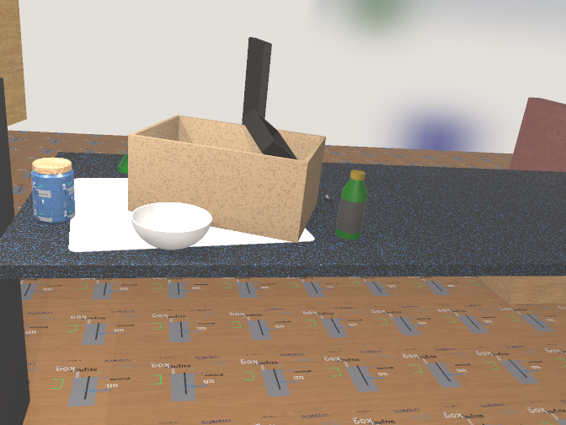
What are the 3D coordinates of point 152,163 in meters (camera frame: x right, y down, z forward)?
(-0.272, -0.103, 1.074)

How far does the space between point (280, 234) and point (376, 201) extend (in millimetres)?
396

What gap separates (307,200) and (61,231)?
1.630 ft

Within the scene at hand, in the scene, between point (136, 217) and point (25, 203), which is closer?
point (136, 217)

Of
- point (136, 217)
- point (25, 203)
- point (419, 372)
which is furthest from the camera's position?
point (419, 372)

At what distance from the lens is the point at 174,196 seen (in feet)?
3.574

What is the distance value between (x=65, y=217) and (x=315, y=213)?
1.824 ft

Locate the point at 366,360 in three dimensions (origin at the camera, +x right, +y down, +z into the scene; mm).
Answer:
(357, 632, 2247)

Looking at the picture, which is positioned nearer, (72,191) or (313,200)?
(72,191)

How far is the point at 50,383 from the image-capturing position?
1882 mm

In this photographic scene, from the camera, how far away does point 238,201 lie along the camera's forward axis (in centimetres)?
106.2

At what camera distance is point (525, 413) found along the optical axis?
80.78 inches

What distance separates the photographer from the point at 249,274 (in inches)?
37.88

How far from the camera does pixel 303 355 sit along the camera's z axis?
87.64 inches

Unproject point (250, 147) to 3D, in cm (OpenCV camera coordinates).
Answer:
(-8.0, -15.9, 128.3)

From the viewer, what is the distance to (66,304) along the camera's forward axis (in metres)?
2.368

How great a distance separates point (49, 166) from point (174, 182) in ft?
0.805

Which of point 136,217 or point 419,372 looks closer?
point 136,217

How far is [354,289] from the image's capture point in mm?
2826

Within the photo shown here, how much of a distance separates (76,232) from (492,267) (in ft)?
2.738

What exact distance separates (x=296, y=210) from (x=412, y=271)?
259 millimetres

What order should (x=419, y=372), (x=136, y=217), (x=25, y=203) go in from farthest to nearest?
1. (x=419, y=372)
2. (x=25, y=203)
3. (x=136, y=217)

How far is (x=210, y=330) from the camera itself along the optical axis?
231.7 centimetres
